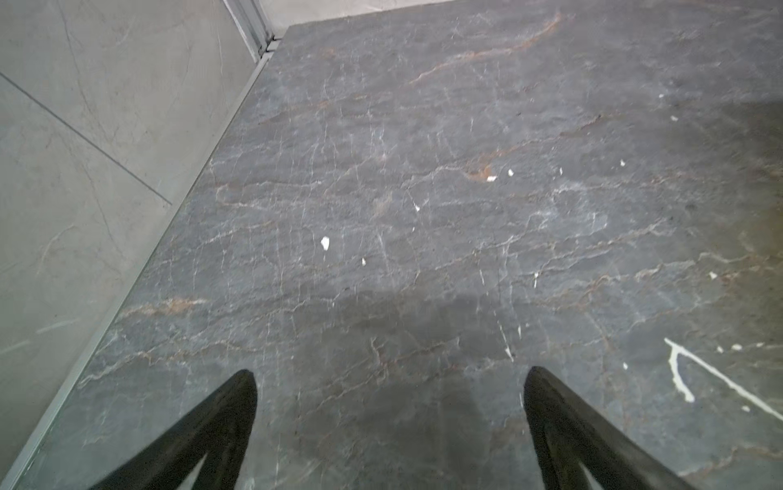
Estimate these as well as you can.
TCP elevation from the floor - 5.7 centimetres
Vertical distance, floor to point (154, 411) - 0.0 centimetres
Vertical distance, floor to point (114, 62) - 6.7 centimetres
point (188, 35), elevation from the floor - 4.1 centimetres
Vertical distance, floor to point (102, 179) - 2.0 centimetres
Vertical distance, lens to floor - 16.2 centimetres
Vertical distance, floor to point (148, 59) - 5.2 centimetres
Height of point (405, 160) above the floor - 0.0 centimetres
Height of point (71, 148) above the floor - 4.8 centimetres
